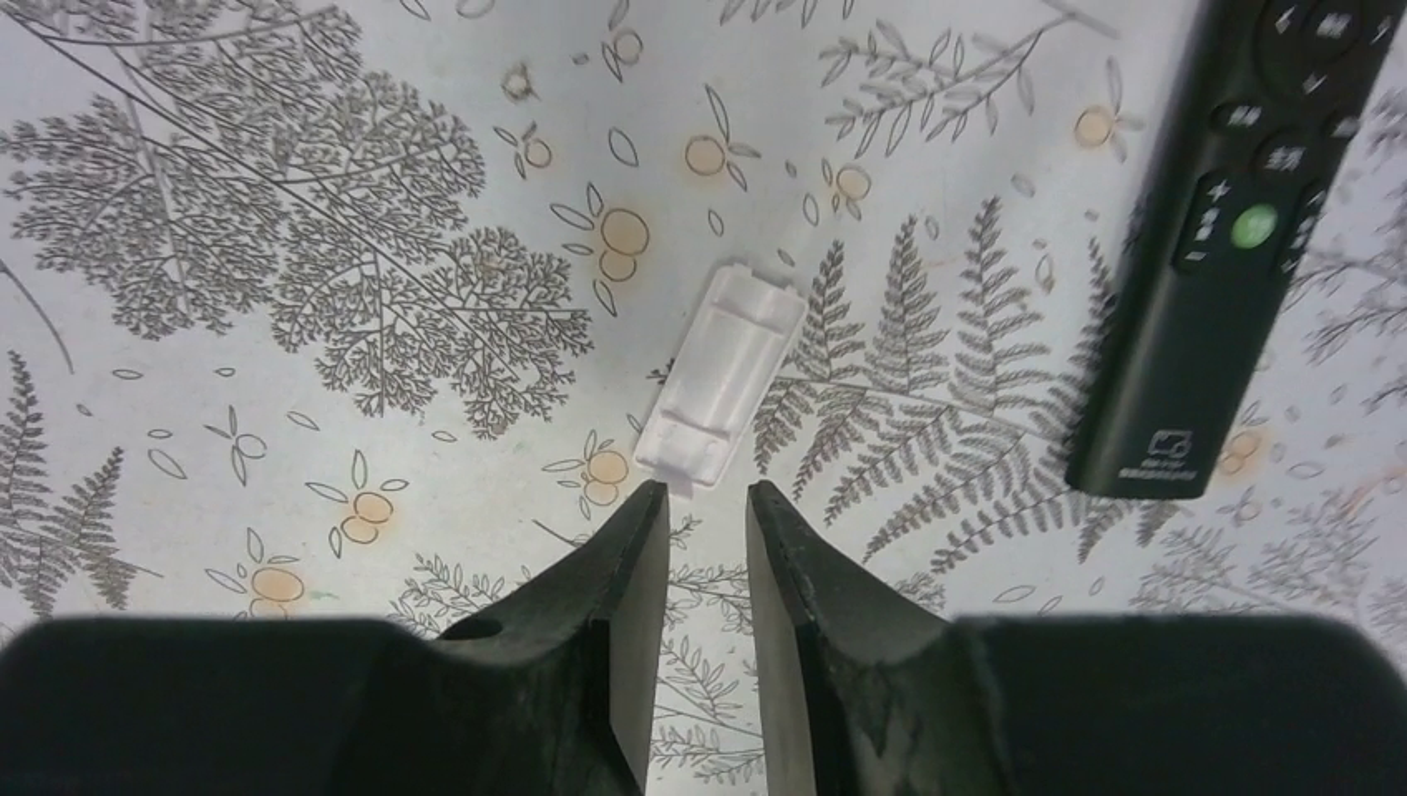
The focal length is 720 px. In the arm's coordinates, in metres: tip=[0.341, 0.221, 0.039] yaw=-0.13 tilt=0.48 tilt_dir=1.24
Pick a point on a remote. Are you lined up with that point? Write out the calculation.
Remote: pixel (1281, 65)
Where the gripper would land: (693, 424)
Error right in the picture ≈ 0.121 m
Error up in the picture ≈ 0.081 m
Picture right, in the arm's axes = (cos(yaw), sin(yaw)) = (cos(-0.13), sin(-0.13)) = (0.992, -0.130)
Picture up, in the arm's axes = (-sin(yaw), cos(yaw)) = (0.130, 0.992)
Move = error right × picture right + error up × picture up = 0.121 × (0.992, -0.130) + 0.081 × (0.130, 0.992) = (0.131, 0.065) m
Goal = tip + move = (0.341, 0.221) + (0.131, 0.065) = (0.472, 0.286) m
Length of the move = √(0.131² + 0.065²) = 0.146 m
Lined up (within 0.02 m)? 0.146 ≥ 0.02, so no
